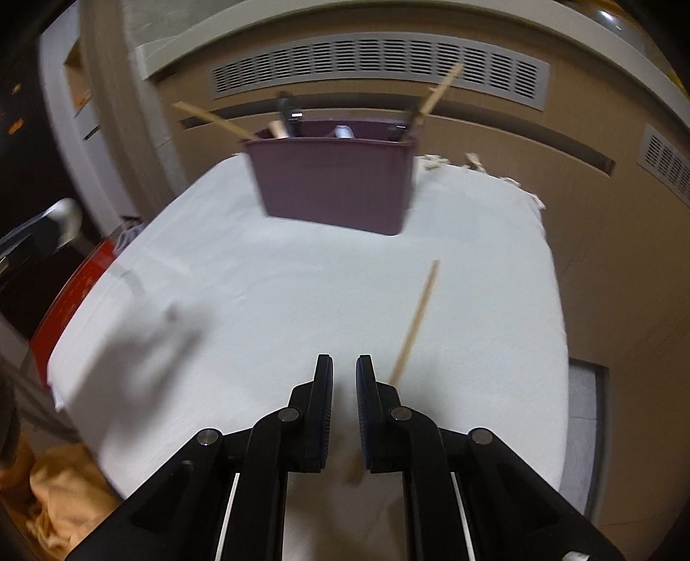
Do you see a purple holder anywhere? Yes.
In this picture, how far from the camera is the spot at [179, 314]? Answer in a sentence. The spot at [179, 314] sits about 229mm away.
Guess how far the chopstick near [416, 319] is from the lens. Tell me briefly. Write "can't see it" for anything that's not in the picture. Roughly 210mm from the viewpoint.
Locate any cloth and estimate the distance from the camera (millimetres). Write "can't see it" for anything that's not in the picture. [268, 302], 231mm
